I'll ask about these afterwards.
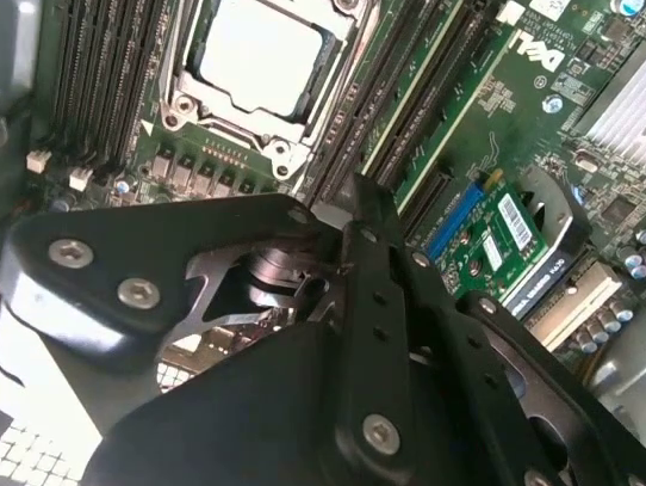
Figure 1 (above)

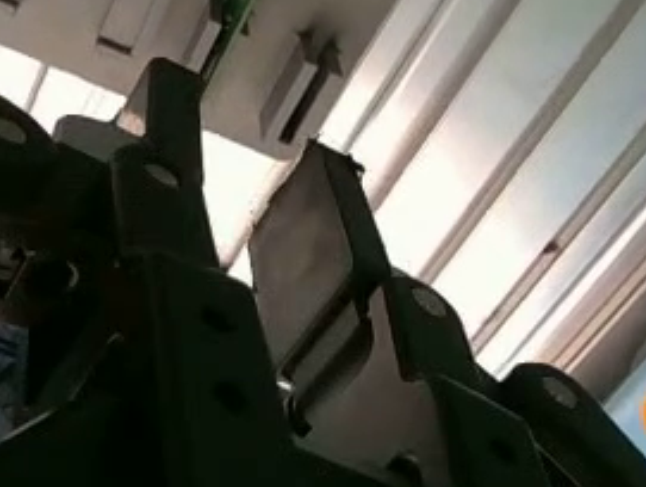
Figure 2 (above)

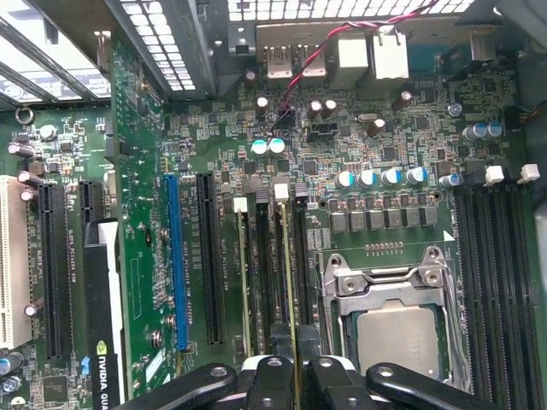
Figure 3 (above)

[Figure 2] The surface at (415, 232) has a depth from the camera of 0.399 m.
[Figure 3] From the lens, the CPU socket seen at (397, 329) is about 0.181 m away.
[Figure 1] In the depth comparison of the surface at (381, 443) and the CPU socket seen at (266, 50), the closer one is the surface at (381, 443).
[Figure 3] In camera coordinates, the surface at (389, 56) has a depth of 0.165 m.
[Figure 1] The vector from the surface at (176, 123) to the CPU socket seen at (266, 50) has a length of 0.058 m.
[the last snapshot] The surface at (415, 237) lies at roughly 0.191 m from the camera.
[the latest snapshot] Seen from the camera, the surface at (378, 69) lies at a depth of 0.165 m.
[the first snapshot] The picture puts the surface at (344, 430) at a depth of 0.064 m.
